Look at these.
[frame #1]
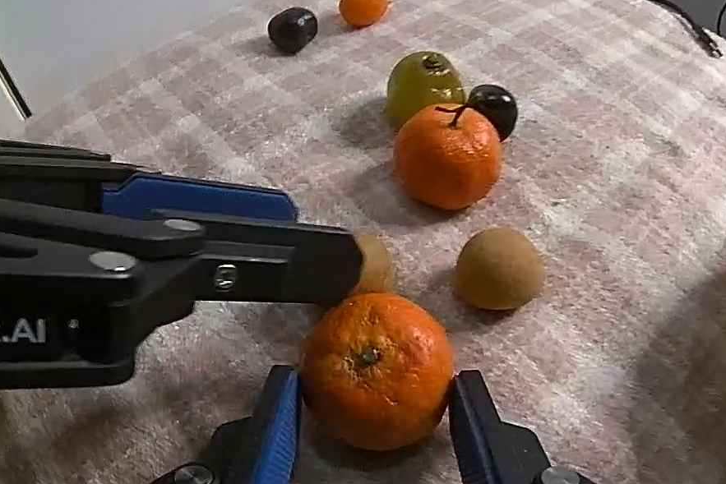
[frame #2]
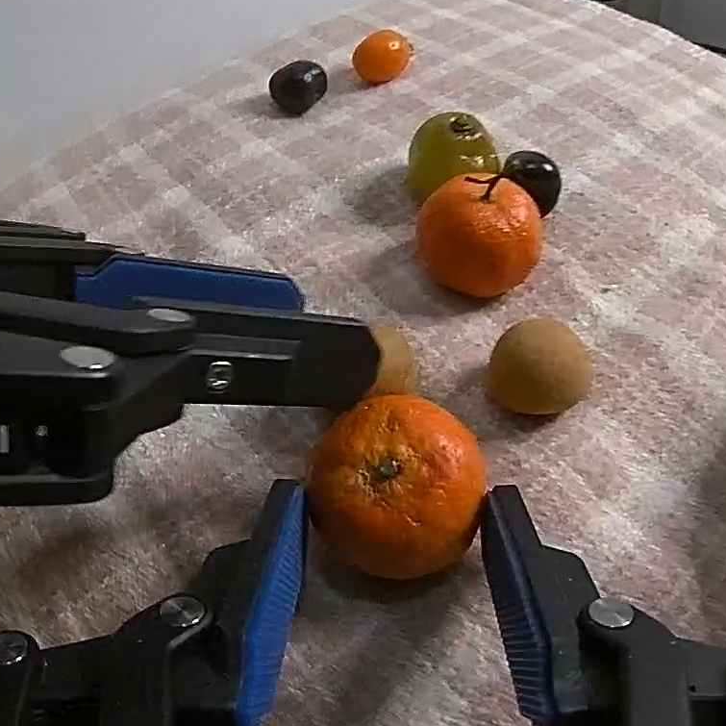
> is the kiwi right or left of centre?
right
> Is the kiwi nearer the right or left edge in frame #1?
right
